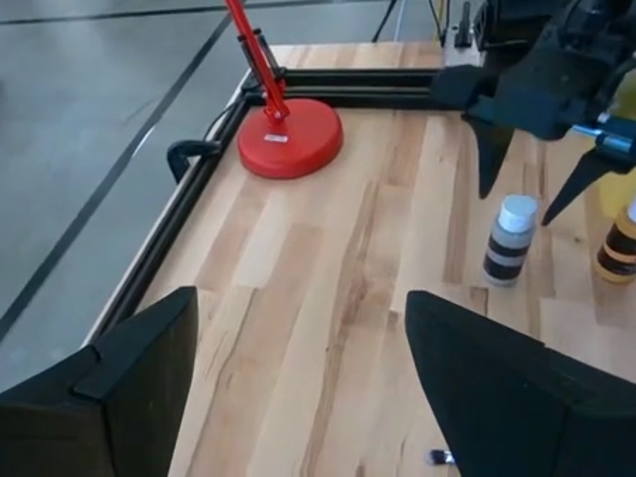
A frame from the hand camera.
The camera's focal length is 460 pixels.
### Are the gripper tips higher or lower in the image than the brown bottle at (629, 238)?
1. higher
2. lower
2.

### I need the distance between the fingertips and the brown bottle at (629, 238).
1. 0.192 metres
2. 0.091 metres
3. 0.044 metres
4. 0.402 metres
4.

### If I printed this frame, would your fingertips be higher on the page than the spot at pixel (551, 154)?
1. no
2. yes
1.

